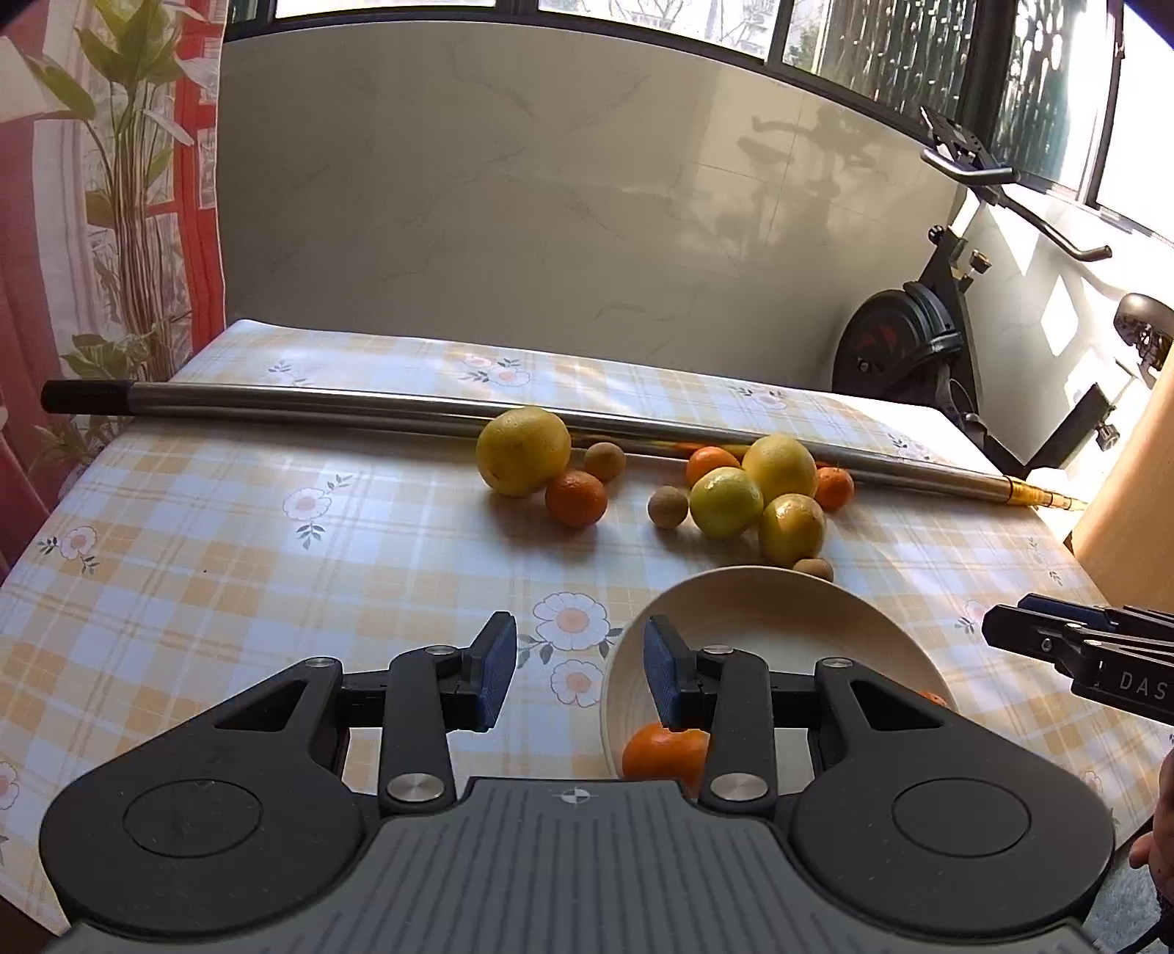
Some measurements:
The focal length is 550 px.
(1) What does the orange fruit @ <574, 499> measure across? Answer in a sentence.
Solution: To grasp the orange fruit @ <574, 499>, the gripper must open about 37mm.
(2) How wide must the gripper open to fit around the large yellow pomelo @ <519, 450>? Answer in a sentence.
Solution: The width across the large yellow pomelo @ <519, 450> works out to 60mm.
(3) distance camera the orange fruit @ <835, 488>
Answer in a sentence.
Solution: From the lens, the orange fruit @ <835, 488> is about 394mm away.
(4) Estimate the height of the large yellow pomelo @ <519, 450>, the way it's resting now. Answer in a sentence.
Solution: The large yellow pomelo @ <519, 450> rises 52mm from the work surface.
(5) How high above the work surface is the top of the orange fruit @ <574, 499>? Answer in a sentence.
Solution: Measured up from the work surface, the highest point of the orange fruit @ <574, 499> is at 30mm.
